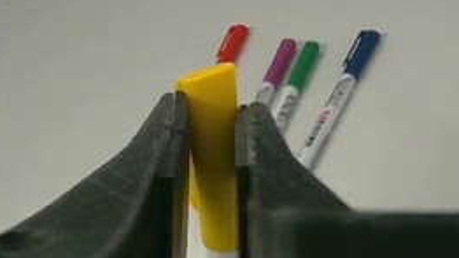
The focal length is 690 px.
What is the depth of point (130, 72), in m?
0.60
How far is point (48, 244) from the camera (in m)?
0.07
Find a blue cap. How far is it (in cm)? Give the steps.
Pixel: (365, 44)
Opposite edges: (350, 74), (372, 30)
Span in pixels = sqrt((372 - 350)**2 + (74 - 30)**2) = 49 px
True span ~ 3.6 cm
Depth = focal length * true span / span in pixels = 690 * 3.6 / 49 = 50.7 cm
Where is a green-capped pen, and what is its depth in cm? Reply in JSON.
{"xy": [302, 67], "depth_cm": 50.6}
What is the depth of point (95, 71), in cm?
62.6
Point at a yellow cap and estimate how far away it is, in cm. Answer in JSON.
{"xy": [209, 90], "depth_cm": 14.2}
